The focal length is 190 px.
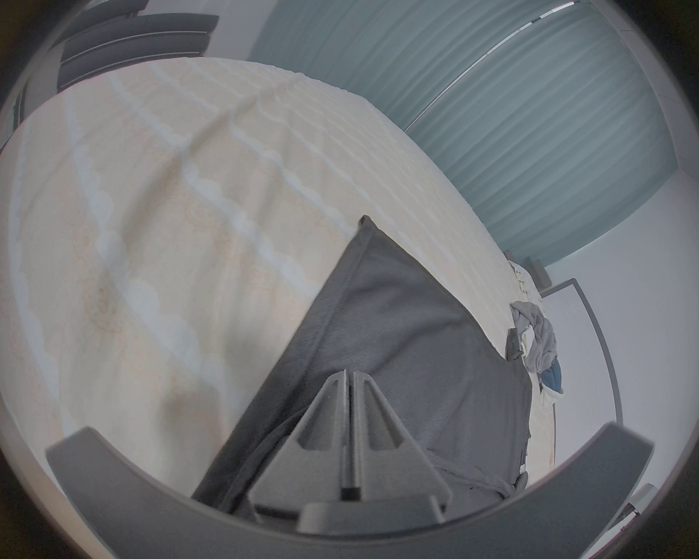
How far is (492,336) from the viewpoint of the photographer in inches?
11.63

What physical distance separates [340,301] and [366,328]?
26 mm

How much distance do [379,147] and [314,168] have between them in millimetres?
292

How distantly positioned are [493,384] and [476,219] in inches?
38.30

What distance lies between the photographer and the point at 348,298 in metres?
0.13

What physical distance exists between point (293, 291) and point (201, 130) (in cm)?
18.0

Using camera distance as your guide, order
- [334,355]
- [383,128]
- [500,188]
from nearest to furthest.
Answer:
[334,355]
[383,128]
[500,188]

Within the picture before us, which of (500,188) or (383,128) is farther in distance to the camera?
(500,188)

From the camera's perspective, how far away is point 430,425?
124 millimetres

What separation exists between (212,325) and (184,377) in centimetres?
2.9

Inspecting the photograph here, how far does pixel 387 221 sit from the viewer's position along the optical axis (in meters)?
0.23

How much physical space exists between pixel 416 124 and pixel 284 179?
1405mm

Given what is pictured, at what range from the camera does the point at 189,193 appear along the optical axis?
0.10 metres

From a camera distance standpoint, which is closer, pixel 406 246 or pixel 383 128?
pixel 406 246

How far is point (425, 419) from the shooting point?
123 mm

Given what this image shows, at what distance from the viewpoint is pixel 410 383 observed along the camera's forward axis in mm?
131

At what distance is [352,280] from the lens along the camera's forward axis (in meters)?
0.14

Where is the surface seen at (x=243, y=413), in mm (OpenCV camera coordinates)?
(-51, 64, 72)

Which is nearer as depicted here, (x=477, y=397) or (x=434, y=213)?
(x=477, y=397)

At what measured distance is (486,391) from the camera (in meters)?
0.20

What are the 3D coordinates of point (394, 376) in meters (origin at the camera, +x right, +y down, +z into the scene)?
(0.033, 0.070, 0.126)

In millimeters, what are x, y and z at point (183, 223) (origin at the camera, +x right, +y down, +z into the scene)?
(-101, -34, 90)

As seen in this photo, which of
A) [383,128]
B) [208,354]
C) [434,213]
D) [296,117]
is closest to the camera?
[208,354]
